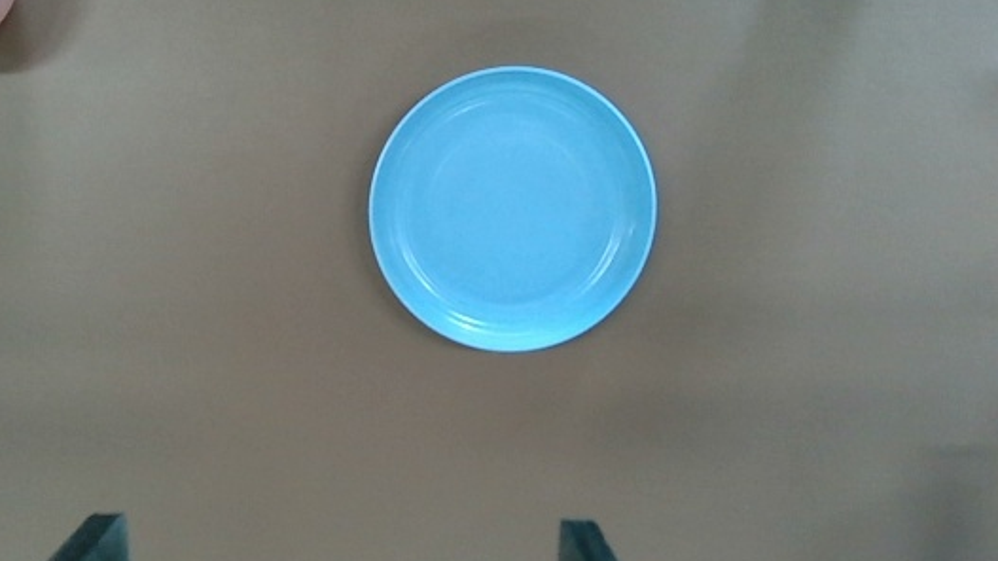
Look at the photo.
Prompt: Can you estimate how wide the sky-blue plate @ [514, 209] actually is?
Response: Approximately 20.3 centimetres.

